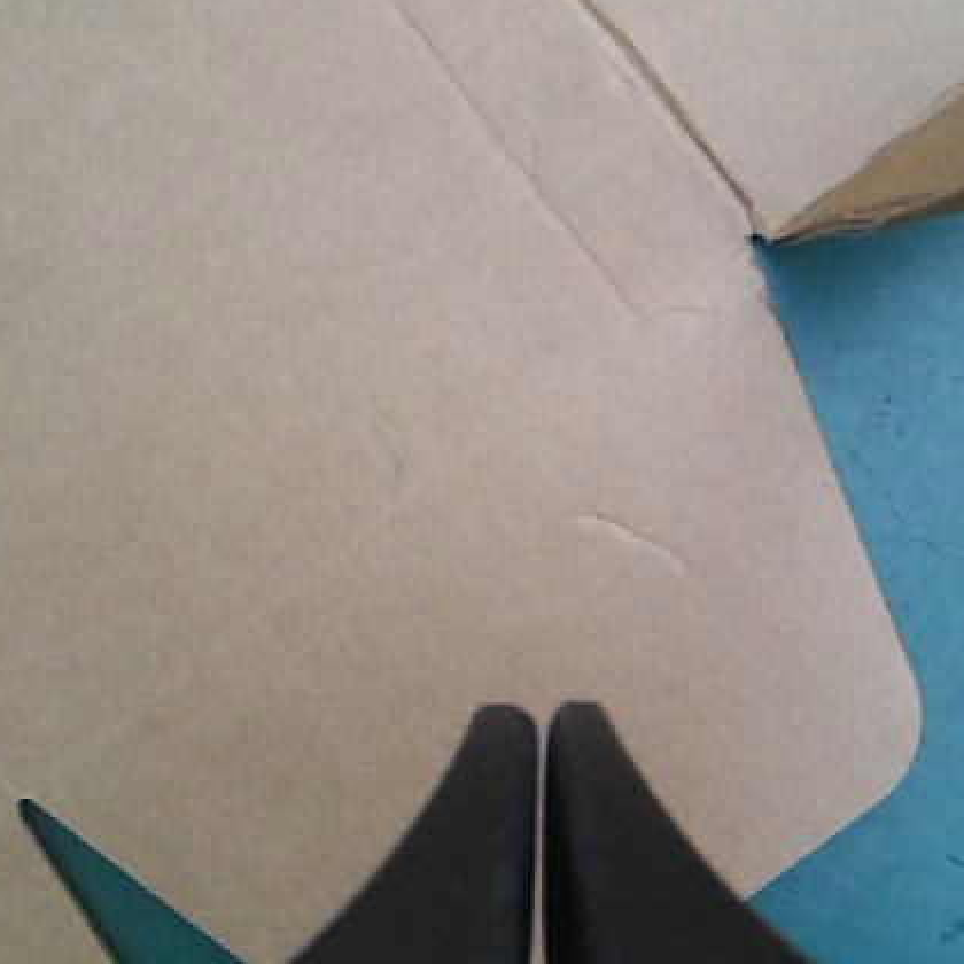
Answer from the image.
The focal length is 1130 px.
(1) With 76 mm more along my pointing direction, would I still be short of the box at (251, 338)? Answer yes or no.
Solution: yes
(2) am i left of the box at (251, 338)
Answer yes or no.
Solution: no
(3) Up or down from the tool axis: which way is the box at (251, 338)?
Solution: up
